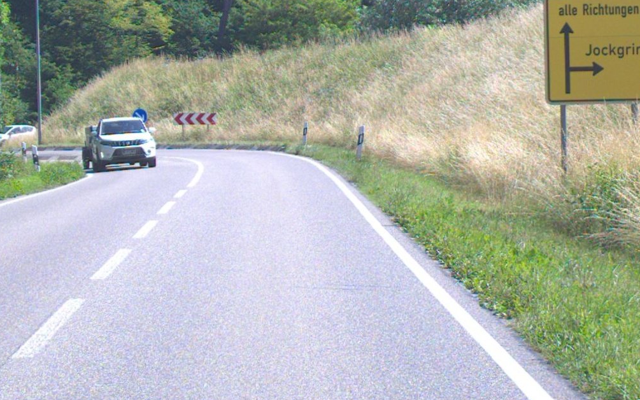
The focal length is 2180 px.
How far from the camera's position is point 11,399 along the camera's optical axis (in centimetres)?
1110

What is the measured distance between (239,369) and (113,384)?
0.92 metres

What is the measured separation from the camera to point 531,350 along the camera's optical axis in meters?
13.5

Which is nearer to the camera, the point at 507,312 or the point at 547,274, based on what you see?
the point at 507,312

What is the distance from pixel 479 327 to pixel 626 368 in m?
3.30

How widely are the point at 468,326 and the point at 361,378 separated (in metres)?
2.97

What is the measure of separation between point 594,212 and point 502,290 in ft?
30.4

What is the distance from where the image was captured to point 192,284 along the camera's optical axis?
18.2 meters

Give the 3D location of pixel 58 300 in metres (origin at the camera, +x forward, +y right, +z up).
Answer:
(16.51, -1.98, -0.75)

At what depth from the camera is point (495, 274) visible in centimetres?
1840

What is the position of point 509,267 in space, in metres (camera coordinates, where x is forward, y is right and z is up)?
(18.49, 1.60, -0.57)

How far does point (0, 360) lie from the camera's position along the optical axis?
504 inches

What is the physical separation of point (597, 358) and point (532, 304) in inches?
129

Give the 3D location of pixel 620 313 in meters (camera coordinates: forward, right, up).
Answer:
(13.88, 1.91, -0.71)

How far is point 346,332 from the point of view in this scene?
14.4 metres

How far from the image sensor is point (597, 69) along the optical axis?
27.9m

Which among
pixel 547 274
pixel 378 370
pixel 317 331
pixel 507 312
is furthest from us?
pixel 547 274

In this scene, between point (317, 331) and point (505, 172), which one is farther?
point (505, 172)

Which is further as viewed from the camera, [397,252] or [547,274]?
[397,252]

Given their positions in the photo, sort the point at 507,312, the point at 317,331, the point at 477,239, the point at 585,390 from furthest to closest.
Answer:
the point at 477,239, the point at 507,312, the point at 317,331, the point at 585,390

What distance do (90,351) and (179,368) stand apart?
2.95ft

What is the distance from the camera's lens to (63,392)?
37.1 ft

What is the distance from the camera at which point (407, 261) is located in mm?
20748
